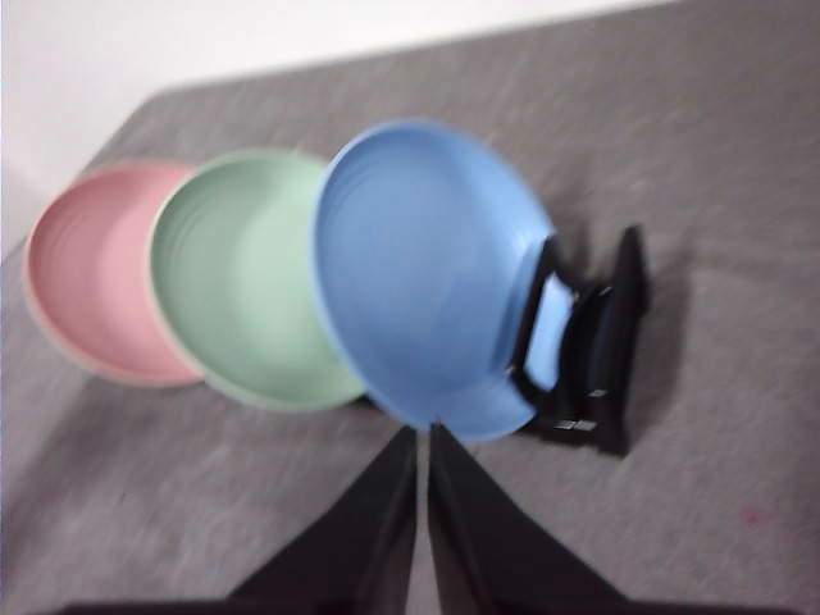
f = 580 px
What is the distance between the camera and the blue plate near (429, 277)? Give it in inches.

14.7 inches.

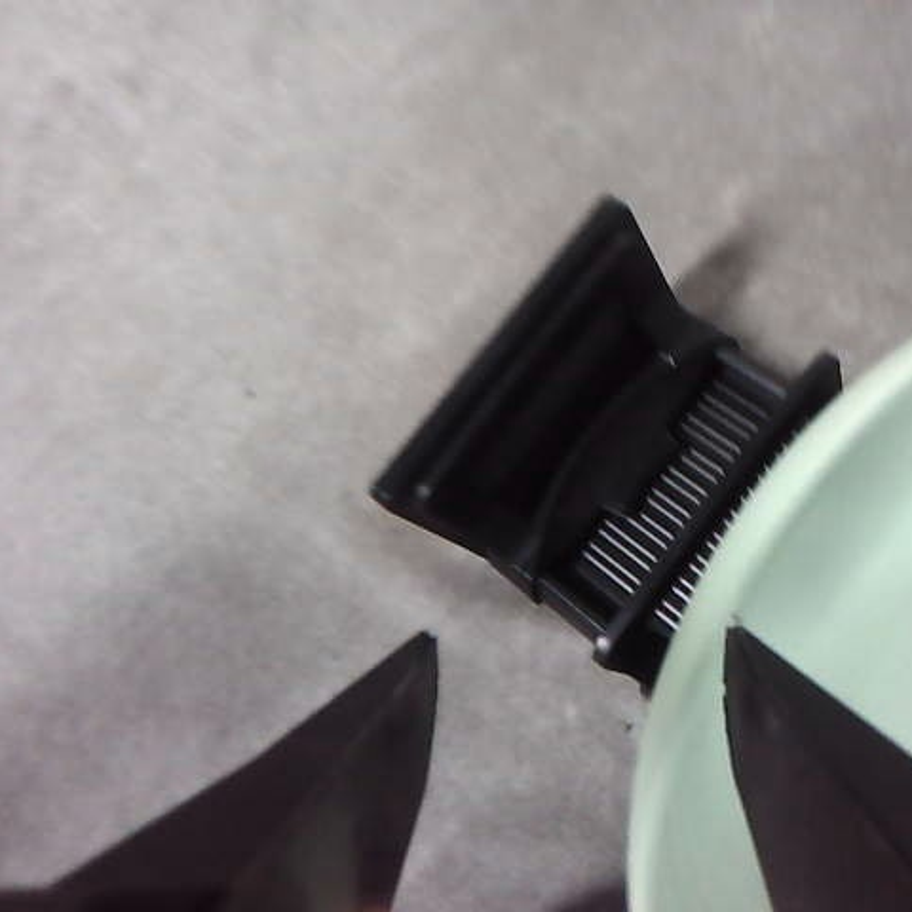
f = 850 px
What is the distance between the camera and the rack near (544, 437)? Give it in inches.

10.8 inches.

